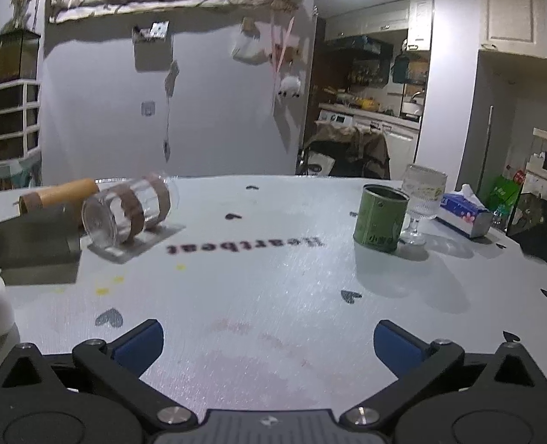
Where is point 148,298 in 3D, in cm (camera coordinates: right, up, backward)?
(-12.6, -7.6, -30.0)

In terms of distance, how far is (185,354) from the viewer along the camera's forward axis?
0.782ft

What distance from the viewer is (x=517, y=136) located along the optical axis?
1.703 meters

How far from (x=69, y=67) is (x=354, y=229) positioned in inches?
47.16

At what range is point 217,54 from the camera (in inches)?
44.81

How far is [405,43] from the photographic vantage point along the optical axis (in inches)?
79.65

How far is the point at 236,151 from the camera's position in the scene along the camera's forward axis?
4.353ft

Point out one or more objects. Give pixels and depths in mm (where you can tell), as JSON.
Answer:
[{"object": "green tin", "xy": [381, 219], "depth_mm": 440}, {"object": "dark block", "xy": [35, 241], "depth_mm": 291}, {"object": "tissue pack", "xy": [463, 214], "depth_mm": 547}, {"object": "wooden roll", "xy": [55, 196], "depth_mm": 367}, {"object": "stemmed glass", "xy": [423, 201]}]

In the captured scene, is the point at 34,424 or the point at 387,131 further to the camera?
the point at 387,131

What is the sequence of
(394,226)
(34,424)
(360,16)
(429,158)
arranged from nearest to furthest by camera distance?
(34,424)
(394,226)
(429,158)
(360,16)

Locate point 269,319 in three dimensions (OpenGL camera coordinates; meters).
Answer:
(-0.003, -0.092, -0.293)

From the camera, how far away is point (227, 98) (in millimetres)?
1227

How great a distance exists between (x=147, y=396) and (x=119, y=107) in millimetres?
1283

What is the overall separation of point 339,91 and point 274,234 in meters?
3.371

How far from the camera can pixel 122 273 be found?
0.333 meters

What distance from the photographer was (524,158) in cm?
166.5

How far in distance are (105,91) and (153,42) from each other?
0.264 metres

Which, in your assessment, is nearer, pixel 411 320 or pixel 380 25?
pixel 411 320
